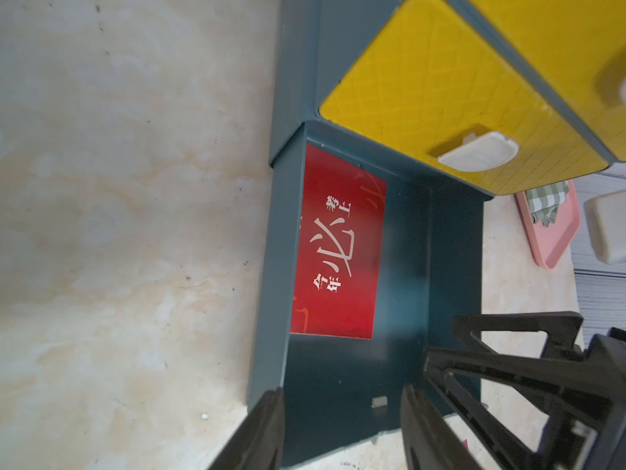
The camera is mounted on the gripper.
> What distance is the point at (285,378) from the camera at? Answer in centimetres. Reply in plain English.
From the viewpoint of this photo, the point at (285,378) is 18.9 centimetres away.
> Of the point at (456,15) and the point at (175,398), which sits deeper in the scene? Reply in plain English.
Between the point at (456,15) and the point at (175,398), the one lying at greater depth is the point at (175,398).
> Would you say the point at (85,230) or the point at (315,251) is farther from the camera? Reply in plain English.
Comparing how far the point at (85,230) and the point at (315,251) are from the camera, the farther is the point at (315,251).
